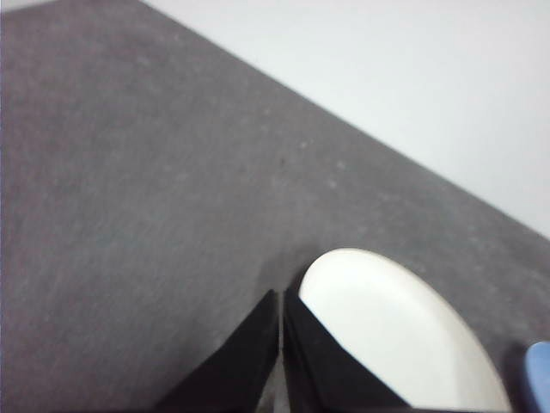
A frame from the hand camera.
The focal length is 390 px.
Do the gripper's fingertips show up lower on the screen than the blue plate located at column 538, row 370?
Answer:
No.
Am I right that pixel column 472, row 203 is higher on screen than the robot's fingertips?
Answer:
Yes.
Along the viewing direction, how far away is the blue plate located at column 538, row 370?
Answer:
Looks like 41.4cm.
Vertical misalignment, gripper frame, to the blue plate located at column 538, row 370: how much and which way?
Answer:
Move 23.6cm down.
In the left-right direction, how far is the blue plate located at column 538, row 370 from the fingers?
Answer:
Just about 27.1cm right.
